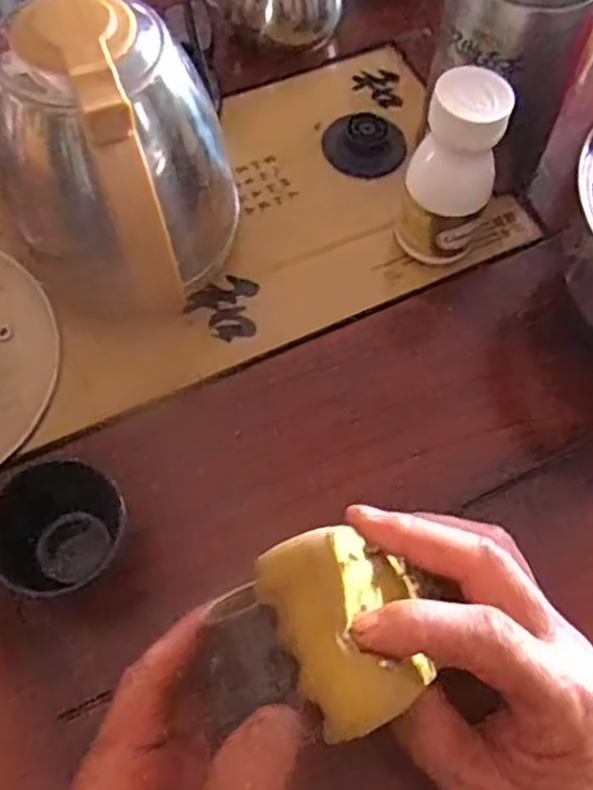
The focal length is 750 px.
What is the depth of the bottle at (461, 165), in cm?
42.0
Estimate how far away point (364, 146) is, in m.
0.487
